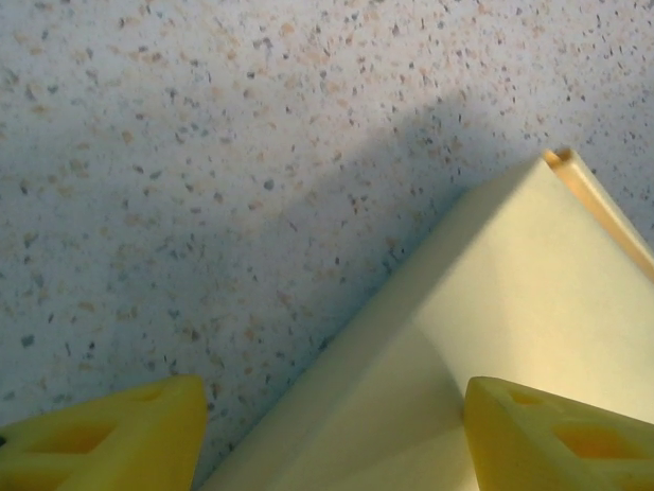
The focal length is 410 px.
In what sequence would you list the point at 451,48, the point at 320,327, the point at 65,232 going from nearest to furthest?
the point at 65,232
the point at 320,327
the point at 451,48

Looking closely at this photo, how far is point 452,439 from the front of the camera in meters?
0.10

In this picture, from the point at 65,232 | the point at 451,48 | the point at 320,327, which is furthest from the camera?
the point at 451,48

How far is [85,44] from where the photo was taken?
4.33 inches

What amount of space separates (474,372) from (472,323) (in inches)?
0.48

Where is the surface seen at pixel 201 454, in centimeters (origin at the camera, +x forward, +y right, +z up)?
(11.4, -3.5, -5.8)

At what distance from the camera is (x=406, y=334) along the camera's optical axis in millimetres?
99

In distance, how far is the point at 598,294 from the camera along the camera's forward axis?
121 millimetres

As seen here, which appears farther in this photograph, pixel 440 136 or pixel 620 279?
pixel 440 136

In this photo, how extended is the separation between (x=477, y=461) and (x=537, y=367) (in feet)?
0.12

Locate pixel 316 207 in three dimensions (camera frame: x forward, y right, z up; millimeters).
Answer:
(130, -3, 12)

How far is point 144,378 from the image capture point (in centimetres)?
11.1

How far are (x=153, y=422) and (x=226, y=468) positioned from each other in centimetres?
5.1

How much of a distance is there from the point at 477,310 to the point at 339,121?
7.2cm

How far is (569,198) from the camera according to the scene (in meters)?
0.12

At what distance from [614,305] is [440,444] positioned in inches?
2.79

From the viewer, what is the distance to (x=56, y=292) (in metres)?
0.10

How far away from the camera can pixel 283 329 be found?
0.12 m

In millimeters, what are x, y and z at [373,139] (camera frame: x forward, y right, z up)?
(137, 16, 35)

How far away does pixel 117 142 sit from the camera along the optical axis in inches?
4.38

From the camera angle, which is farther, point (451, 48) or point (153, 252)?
point (451, 48)

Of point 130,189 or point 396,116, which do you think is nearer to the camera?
point 130,189

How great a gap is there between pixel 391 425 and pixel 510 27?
0.15m
